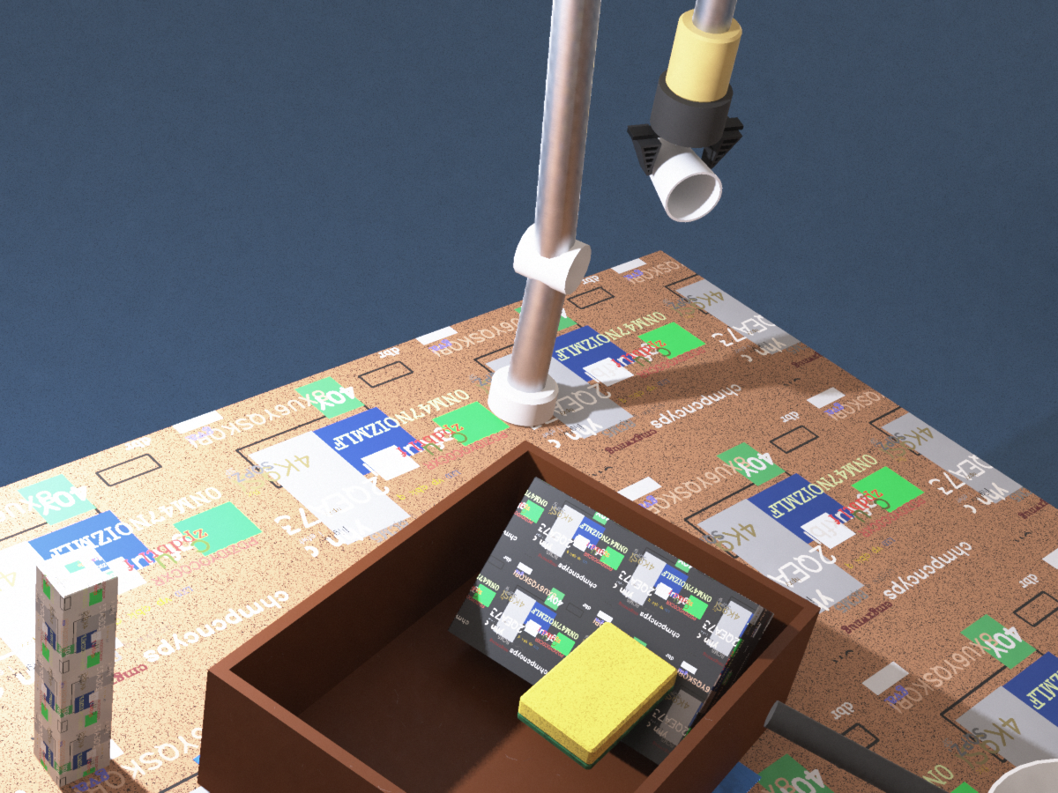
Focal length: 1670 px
The cup near x=684, y=182 appears at a camera distance of 189 centimeters.
The camera sees the spot at pixel x=742, y=24 at a depth of 474 centimeters.
The estimated depth of the sponge near x=597, y=694 from the camera is 126 centimeters.
